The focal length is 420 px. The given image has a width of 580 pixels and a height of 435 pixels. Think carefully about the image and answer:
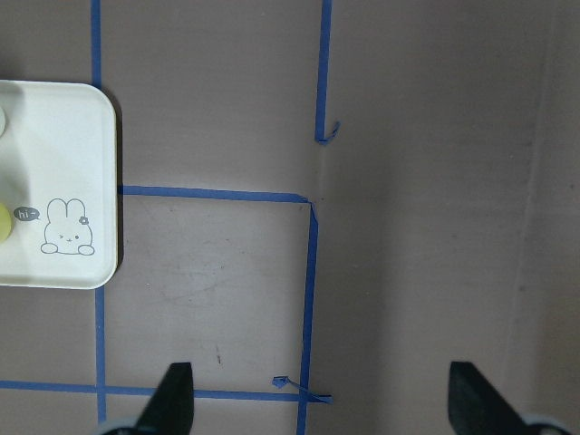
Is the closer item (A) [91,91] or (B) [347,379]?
(A) [91,91]

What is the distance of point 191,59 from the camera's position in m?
0.444

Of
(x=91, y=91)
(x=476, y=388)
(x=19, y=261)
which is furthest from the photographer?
(x=19, y=261)

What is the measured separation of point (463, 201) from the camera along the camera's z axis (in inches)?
18.58

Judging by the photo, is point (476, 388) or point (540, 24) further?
point (540, 24)

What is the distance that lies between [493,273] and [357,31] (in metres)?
0.310

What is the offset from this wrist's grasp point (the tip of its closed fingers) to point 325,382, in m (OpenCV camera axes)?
(0.028, 0.138, 0.342)

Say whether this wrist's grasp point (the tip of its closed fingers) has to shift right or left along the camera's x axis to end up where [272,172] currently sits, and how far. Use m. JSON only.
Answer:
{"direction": "left", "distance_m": 0.034}

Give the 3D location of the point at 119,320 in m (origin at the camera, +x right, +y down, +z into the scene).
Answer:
(-0.200, 0.117, 0.486)

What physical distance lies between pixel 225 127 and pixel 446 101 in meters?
0.241

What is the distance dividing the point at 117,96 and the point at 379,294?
1.192ft

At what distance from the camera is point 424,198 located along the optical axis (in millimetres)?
471

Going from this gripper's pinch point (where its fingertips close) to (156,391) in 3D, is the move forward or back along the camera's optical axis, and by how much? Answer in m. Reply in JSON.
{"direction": "back", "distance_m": 0.035}

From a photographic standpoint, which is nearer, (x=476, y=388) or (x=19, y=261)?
(x=476, y=388)

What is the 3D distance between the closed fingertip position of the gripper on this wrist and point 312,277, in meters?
0.322

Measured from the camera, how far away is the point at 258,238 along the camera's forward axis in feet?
1.557

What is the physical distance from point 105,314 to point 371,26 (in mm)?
433

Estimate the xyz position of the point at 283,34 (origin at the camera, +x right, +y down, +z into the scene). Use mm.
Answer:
(-10, -194, 442)

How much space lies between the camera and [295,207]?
470mm

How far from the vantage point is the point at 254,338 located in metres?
0.492

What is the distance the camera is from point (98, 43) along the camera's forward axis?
0.440 m

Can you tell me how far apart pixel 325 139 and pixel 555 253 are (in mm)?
297

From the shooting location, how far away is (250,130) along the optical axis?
0.456 m

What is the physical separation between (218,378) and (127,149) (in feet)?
0.932

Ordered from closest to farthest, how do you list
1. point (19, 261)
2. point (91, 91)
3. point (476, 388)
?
1. point (476, 388)
2. point (91, 91)
3. point (19, 261)

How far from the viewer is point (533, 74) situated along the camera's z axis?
45.2 cm

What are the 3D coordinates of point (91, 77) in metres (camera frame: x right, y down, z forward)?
(-0.212, -0.151, 0.445)
